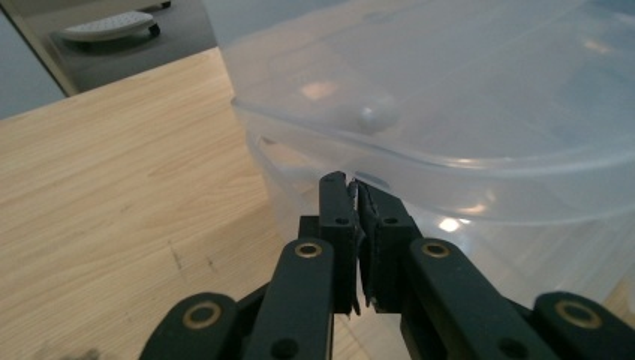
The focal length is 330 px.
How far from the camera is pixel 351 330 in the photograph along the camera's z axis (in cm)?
21.9

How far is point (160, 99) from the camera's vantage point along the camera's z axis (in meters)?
0.383

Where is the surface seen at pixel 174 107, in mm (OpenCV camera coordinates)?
(-165, -83, 373)

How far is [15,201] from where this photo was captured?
290 mm

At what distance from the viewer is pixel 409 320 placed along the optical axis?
74 millimetres

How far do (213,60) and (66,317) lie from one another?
1.093 ft

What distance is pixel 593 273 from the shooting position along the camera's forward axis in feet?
0.800

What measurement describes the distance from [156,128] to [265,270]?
0.694 feet

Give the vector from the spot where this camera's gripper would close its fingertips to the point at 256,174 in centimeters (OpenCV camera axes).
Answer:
(-6.8, -1.2, 19.5)

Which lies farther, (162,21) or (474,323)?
(162,21)

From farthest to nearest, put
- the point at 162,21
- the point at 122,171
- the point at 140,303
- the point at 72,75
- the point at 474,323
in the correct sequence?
the point at 162,21
the point at 72,75
the point at 122,171
the point at 140,303
the point at 474,323

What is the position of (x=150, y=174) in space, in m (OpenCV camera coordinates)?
(-0.160, -0.004, 0.309)

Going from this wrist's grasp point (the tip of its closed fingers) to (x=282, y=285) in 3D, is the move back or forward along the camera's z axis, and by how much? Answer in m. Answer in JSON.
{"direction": "back", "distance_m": 0.052}

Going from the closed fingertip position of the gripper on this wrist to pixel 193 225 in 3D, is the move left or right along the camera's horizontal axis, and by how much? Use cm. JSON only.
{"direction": "left", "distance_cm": 11.4}

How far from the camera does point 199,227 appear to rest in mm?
272

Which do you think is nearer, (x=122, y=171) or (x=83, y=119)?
(x=122, y=171)

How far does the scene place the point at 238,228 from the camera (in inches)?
10.65

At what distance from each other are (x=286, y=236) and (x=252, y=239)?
0.093ft

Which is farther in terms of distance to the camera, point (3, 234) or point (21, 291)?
point (3, 234)

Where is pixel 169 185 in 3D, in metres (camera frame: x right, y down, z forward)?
(-0.137, 0.005, 0.300)

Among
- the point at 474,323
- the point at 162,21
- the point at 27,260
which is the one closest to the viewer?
the point at 474,323

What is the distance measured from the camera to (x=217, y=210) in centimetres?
28.2

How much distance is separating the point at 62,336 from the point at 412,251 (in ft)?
0.849

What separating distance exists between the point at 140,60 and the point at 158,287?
161.9cm

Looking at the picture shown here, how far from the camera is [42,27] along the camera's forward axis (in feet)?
3.461

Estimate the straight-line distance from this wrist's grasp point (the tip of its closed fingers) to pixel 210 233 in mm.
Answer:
187

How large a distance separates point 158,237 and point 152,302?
54 mm
